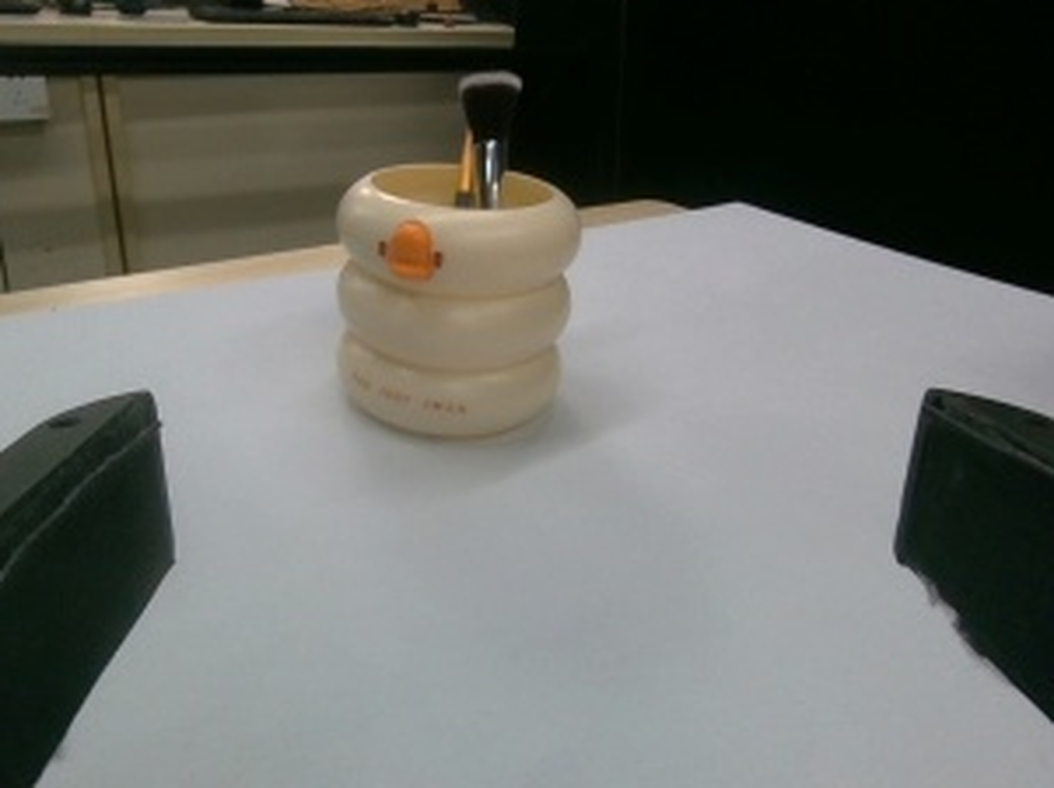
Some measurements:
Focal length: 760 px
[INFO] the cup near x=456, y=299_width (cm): 10
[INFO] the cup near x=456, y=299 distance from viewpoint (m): 0.30
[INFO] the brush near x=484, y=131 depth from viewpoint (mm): 341
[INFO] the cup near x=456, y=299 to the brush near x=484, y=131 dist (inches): 4
